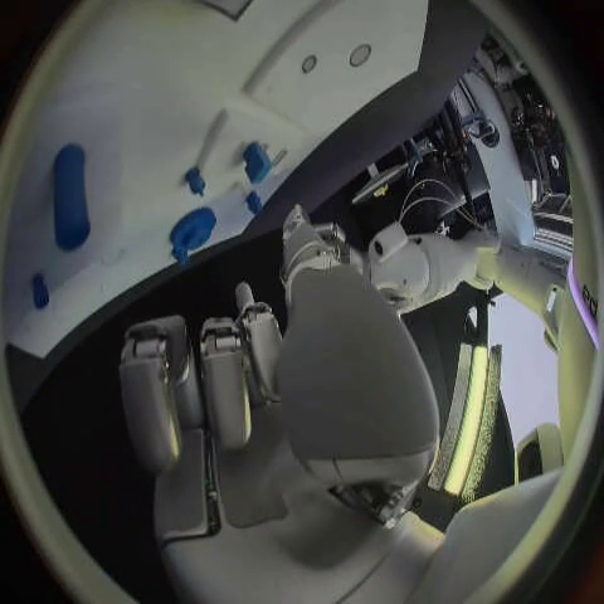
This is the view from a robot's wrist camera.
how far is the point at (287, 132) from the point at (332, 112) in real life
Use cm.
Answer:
Estimated: 6.1 cm.
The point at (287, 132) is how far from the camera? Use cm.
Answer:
Looks like 14.0 cm.
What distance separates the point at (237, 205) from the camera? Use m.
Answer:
0.230 m from the camera.
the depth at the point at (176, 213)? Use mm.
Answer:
That's 142 mm.
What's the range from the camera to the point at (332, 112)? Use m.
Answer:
Roughly 0.144 m from the viewpoint.
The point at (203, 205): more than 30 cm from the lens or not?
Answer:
No.
